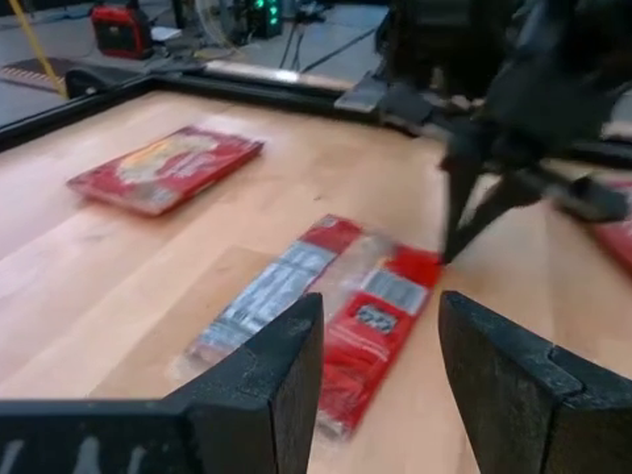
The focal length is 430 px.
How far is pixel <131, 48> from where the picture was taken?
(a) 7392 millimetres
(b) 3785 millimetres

b

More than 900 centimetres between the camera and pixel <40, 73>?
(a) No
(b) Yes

a

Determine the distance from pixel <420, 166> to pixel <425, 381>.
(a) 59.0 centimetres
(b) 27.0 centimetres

b

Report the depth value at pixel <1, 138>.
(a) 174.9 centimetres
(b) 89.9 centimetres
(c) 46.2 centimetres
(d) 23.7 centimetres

c

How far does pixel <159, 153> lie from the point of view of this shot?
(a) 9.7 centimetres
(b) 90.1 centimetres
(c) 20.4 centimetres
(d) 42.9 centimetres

d

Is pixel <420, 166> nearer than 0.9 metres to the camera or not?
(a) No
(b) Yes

b

